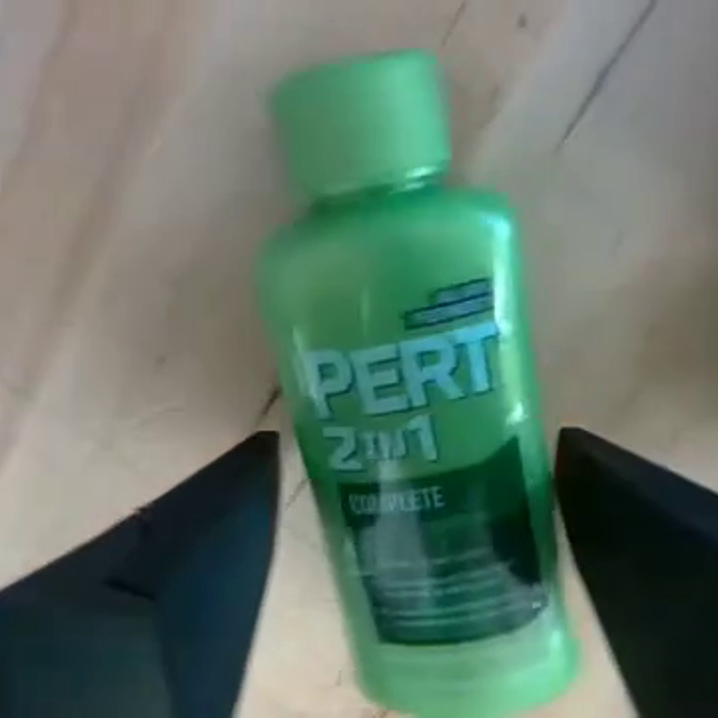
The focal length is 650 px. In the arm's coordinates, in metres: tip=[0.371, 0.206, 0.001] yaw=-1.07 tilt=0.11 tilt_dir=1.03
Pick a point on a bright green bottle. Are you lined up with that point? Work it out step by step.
Bright green bottle: pixel (411, 379)
Where the gripper would land: (437, 471)
Offset right in the picture ≈ -0.005 m
Offset up in the picture ≈ 0.022 m
Picture right, in the arm's axes = (cos(yaw), sin(yaw)) = (cos(-1.07), sin(-1.07)) = (0.480, -0.877)
Picture up, in the arm's axes = (-sin(yaw), cos(yaw)) = (0.877, 0.480)
Move = offset right × picture right + offset up × picture up = -0.005 × (0.480, -0.877) + 0.022 × (0.877, 0.480) = (0.017, 0.015) m
Goal = tip + move = (0.371, 0.206) + (0.017, 0.015) = (0.388, 0.221) m
Distance to move = √(0.017² + 0.015²) = 0.023 m
Lined up (within 0.02 m)? 0.023 ≥ 0.02, so no
